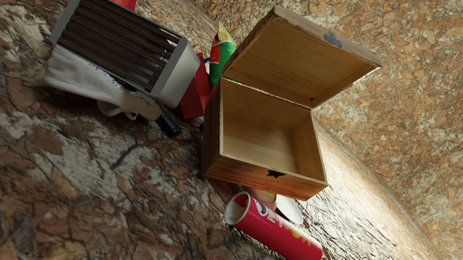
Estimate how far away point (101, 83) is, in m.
0.560
